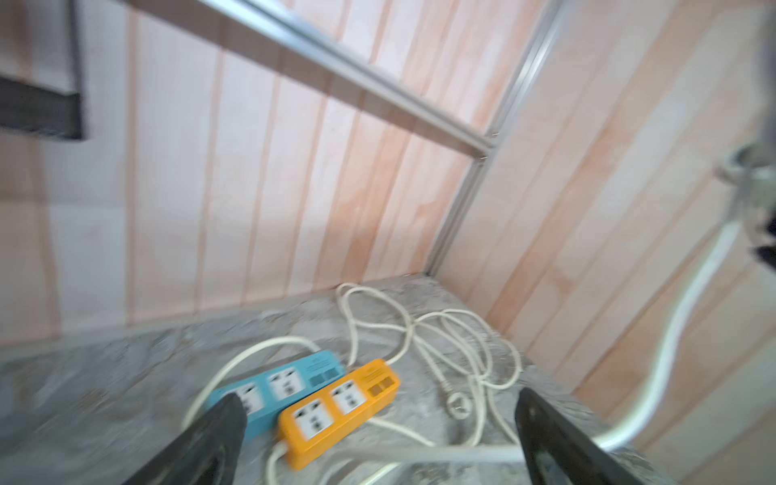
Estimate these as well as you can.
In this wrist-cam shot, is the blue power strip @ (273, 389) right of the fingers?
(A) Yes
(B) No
B
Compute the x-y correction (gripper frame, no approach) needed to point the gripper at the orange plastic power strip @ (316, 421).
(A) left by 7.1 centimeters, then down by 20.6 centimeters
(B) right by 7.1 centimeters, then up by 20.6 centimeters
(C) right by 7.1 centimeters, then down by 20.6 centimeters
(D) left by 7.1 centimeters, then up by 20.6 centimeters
A
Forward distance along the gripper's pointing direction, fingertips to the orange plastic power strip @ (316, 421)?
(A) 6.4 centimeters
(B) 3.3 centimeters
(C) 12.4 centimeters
C
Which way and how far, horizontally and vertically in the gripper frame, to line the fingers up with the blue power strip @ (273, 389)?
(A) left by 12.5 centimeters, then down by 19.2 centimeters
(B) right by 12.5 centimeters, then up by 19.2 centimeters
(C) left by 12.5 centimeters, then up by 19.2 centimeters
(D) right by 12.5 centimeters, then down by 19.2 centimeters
A
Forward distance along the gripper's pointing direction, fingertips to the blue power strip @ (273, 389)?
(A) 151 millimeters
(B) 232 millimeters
A
